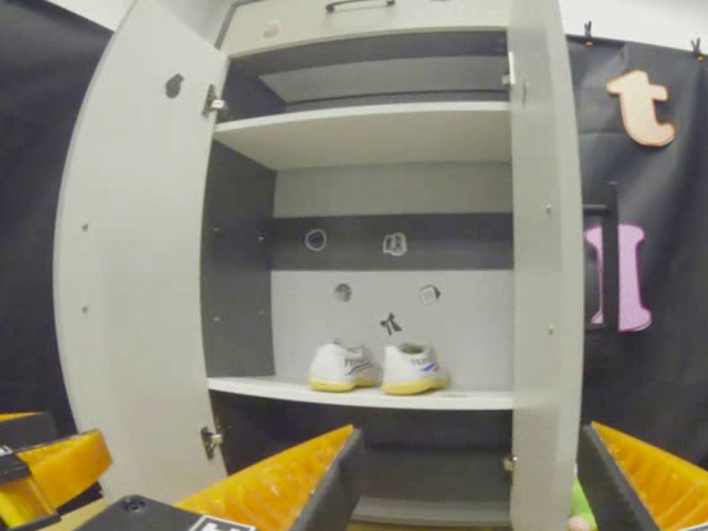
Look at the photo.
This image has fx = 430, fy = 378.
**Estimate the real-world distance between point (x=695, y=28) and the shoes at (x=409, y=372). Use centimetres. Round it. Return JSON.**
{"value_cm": 163}

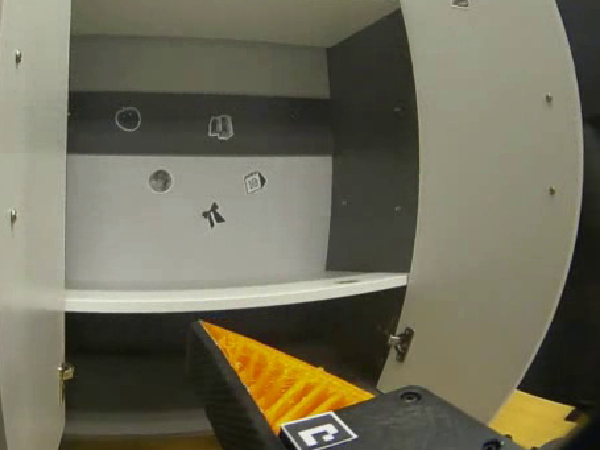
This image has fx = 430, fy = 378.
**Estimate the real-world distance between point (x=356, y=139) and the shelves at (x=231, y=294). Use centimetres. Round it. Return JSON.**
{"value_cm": 37}

